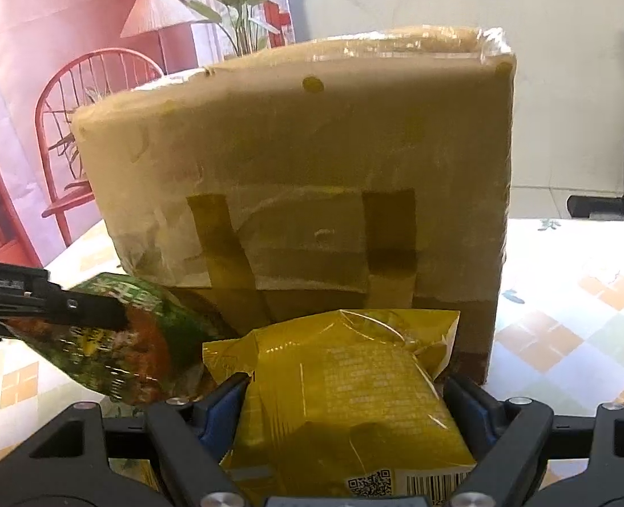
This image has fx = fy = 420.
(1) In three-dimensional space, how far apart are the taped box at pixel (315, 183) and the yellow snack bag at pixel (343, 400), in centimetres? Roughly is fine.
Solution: 14 cm
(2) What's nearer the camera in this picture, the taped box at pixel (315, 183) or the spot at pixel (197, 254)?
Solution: The taped box at pixel (315, 183)
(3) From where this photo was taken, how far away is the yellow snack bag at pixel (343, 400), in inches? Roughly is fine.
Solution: 4 in
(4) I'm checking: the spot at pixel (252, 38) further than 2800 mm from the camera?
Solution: No
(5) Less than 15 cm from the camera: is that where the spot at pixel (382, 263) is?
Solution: No
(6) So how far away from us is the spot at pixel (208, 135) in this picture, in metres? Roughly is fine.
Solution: 0.23 m
